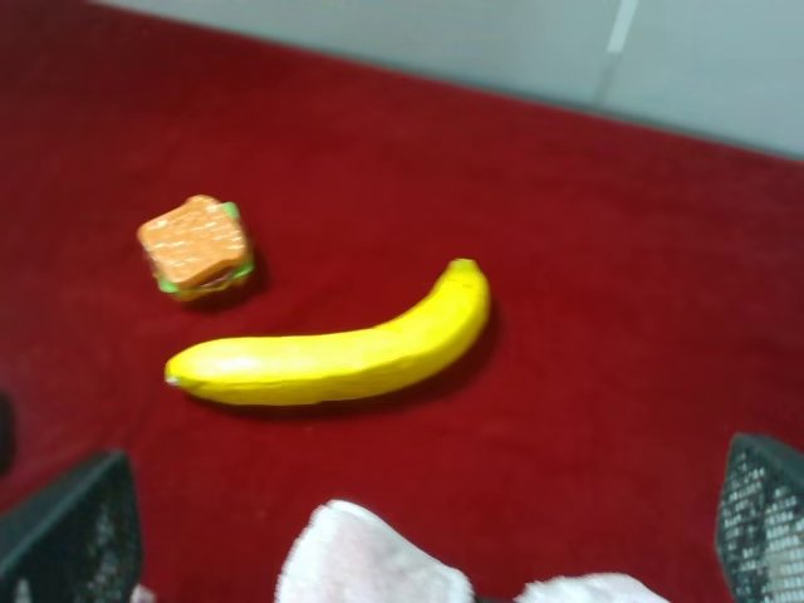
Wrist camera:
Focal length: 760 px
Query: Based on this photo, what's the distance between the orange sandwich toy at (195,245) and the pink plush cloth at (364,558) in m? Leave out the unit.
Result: 0.218
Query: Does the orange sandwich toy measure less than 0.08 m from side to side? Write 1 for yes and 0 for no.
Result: 1
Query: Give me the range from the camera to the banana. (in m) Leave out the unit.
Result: 0.407
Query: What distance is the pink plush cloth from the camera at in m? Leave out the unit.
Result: 0.315
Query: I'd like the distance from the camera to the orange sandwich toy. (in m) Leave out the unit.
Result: 0.447
